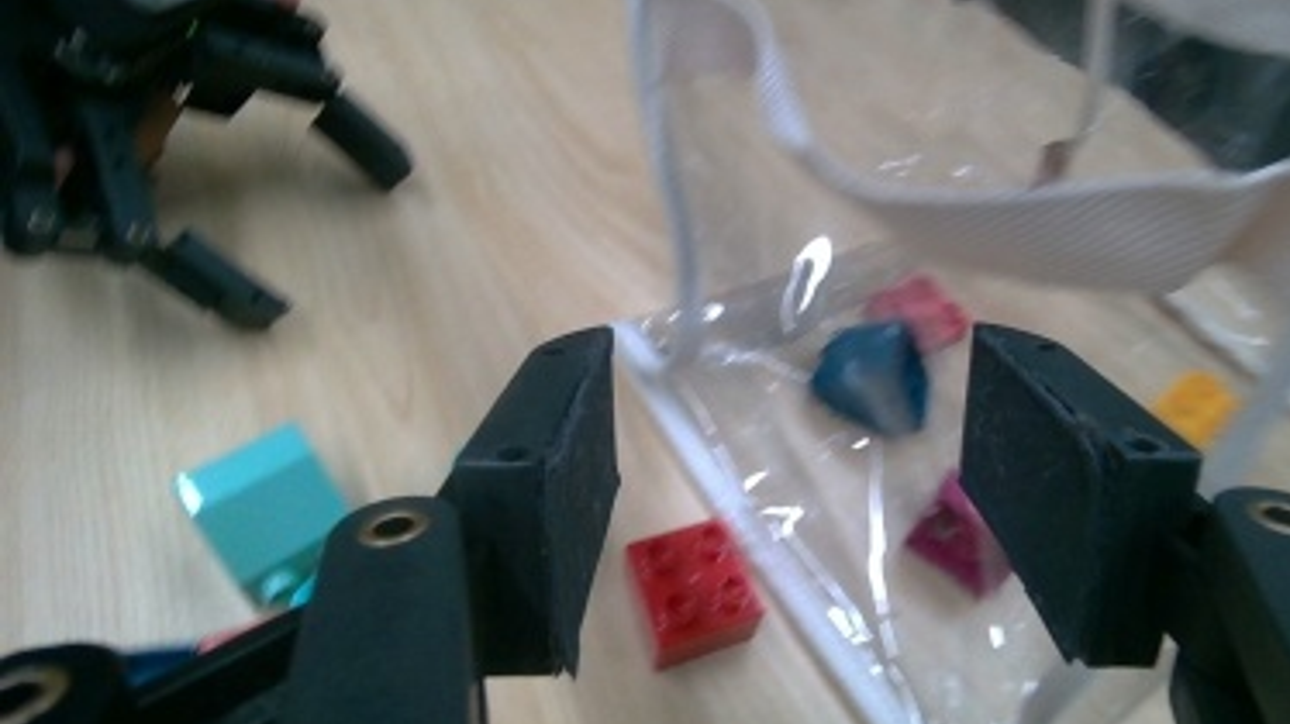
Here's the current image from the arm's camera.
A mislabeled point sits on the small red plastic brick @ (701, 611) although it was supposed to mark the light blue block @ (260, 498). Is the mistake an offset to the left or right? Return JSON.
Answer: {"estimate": "right"}
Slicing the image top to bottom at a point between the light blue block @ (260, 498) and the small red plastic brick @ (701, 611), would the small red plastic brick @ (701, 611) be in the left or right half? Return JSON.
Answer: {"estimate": "right"}
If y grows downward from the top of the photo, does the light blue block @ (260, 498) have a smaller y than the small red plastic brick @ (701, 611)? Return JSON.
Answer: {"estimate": "yes"}
